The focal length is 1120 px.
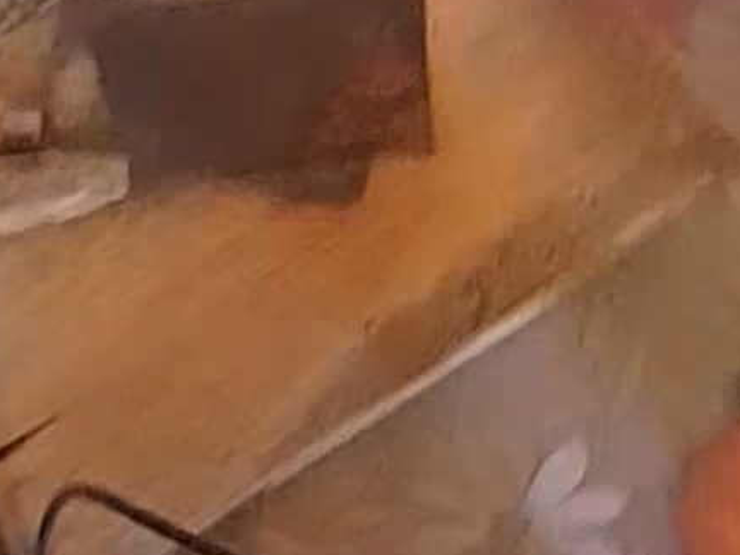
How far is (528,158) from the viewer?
534 mm

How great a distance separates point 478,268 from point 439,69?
0.348 feet

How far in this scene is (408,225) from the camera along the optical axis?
0.531 m

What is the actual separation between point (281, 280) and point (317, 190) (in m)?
0.046

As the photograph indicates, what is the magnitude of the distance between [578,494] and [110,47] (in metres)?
0.312

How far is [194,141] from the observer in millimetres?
549

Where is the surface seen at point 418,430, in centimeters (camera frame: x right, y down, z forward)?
(2.6, 7.1, 54.8)

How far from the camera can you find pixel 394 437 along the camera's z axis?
21.63 inches

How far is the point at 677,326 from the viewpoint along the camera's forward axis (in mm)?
541

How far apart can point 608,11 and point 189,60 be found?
21.2 centimetres

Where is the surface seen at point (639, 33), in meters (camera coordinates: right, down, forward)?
(0.136, -0.123, 0.542)

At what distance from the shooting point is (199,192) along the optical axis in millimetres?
544

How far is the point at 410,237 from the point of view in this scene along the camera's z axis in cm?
52.9

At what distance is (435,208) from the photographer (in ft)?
1.747

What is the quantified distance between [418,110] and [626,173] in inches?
4.17

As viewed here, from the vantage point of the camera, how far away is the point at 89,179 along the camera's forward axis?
530mm

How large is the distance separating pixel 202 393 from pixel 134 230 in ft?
0.276

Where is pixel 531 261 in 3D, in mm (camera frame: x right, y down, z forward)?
(77, -9, 520)
